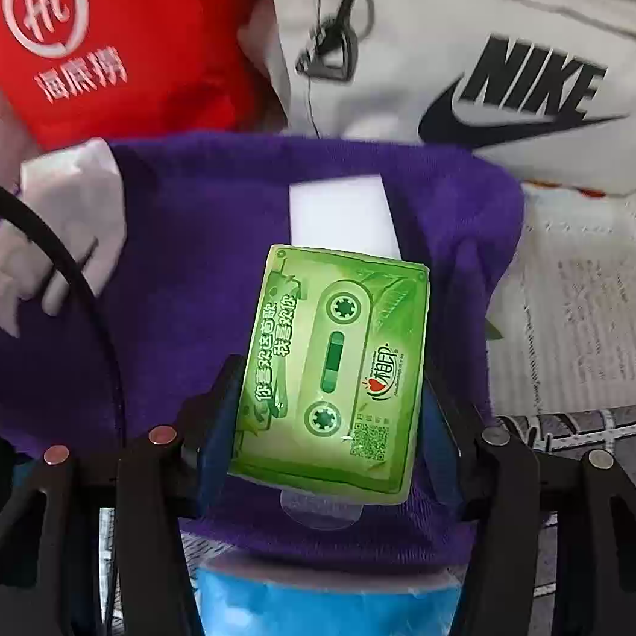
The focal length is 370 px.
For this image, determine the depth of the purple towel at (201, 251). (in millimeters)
About 211 mm
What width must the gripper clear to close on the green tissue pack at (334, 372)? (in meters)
About 0.051 m
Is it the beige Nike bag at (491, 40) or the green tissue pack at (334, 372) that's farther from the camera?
The beige Nike bag
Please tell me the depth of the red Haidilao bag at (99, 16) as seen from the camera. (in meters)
About 0.157 m
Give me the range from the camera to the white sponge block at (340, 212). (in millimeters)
About 182 mm
